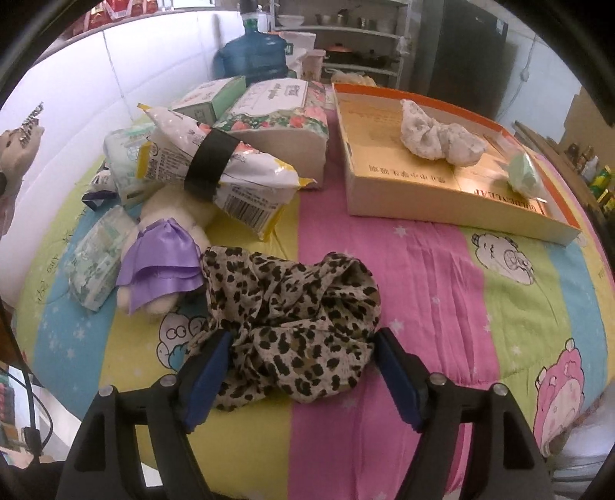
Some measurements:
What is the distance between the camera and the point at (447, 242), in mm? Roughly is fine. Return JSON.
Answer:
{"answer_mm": 146}
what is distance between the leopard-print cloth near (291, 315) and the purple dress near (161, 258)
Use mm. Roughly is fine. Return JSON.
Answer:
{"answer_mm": 67}
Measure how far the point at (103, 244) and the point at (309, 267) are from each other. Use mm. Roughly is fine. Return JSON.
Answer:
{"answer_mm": 145}
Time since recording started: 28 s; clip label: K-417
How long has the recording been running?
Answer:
28 s
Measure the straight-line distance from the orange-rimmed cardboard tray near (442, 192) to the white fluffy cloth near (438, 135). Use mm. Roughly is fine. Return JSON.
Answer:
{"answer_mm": 92}
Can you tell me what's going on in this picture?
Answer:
A gripper is positioned around a crumpled animal-print cloth on a colorful striped table covering, with packages, a soft toy and a shallow cardboard tray nearby.
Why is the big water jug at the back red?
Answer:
It isn't red; it's blue.
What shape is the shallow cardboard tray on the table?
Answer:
Rectangular
